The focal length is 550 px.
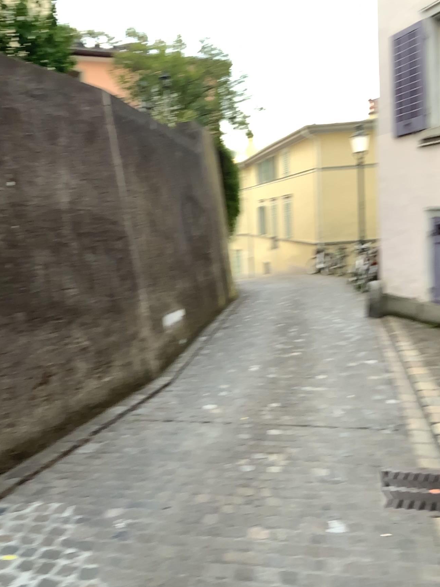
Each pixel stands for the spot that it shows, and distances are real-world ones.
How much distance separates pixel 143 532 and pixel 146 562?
246 millimetres

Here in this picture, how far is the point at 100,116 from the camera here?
16.1 feet

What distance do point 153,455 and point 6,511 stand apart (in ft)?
3.18

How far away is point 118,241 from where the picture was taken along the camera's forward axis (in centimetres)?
498

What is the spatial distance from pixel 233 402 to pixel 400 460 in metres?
1.60

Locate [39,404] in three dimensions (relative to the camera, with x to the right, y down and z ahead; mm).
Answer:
(-1235, 760, 3743)

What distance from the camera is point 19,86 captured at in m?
3.88

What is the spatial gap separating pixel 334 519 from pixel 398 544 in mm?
334

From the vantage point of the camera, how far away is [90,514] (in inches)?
112

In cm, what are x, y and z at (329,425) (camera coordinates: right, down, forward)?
(80, 96, 399)

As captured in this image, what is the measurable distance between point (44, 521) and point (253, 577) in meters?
1.15

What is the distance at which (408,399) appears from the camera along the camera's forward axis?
4.49 m

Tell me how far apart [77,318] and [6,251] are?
88cm

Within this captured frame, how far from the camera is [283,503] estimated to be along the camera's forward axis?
2886 mm

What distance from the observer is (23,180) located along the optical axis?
150 inches

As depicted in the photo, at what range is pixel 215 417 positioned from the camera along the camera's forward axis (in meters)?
4.26

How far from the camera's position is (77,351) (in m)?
4.23

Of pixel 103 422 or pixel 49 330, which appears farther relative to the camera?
pixel 103 422

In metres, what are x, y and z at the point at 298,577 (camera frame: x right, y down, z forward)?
(0.33, 1.18, 2.28)
